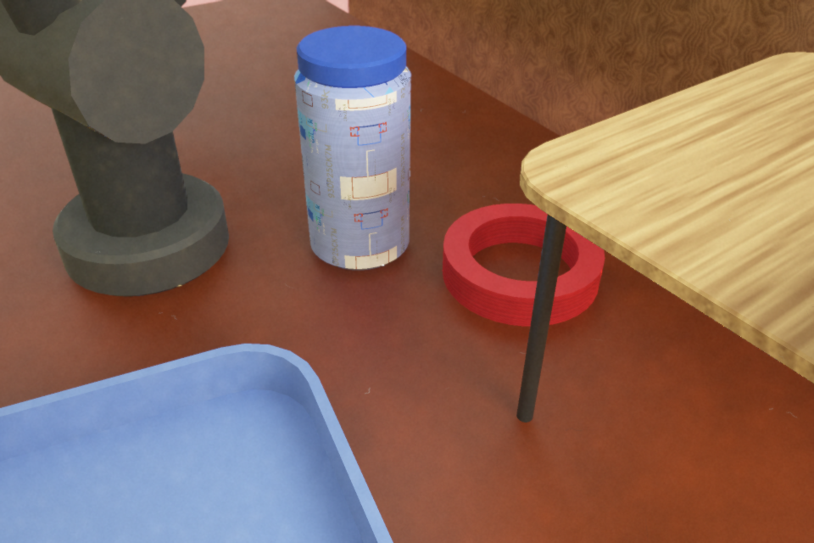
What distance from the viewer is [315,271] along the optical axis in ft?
1.660

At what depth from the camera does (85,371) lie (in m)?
0.428

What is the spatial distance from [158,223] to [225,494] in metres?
0.205

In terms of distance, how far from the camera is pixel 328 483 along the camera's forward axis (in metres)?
0.364

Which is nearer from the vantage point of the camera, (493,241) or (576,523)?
(576,523)

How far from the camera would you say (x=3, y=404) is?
16.04 inches

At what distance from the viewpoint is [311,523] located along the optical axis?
0.346 meters

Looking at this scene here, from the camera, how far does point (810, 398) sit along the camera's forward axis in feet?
1.361

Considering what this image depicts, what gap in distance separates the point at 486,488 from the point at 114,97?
297mm

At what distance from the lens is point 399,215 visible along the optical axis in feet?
1.608

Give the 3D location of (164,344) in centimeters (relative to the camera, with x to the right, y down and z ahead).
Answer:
(-15.3, 4.6, 44.7)

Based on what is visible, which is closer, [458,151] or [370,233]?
[370,233]

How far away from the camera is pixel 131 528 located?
13.50 inches

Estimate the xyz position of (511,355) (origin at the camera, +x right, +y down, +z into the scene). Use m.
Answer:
(0.065, 0.052, 0.441)

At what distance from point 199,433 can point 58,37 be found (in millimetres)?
226

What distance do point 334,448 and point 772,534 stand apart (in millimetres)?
218
